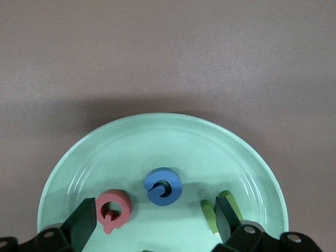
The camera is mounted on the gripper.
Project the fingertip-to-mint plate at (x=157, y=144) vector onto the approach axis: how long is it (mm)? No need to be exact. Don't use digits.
Eleven millimetres.
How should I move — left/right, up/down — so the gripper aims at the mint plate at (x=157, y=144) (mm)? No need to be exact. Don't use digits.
Right: one millimetre; up: forty-four millimetres.
